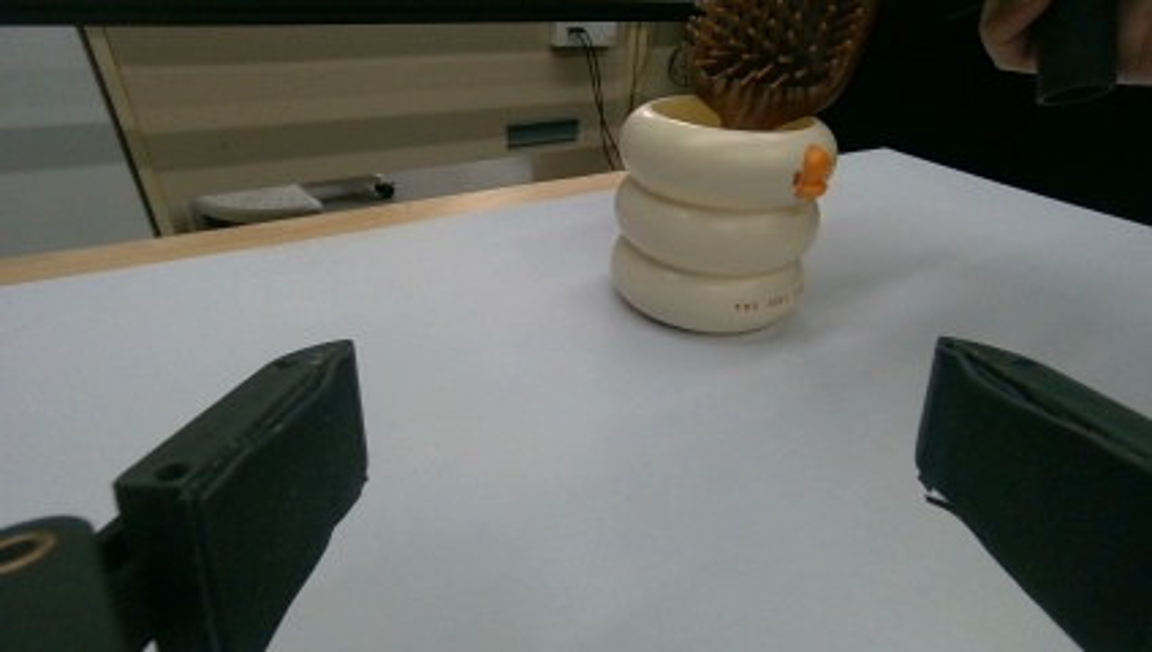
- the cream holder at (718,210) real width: 10 cm
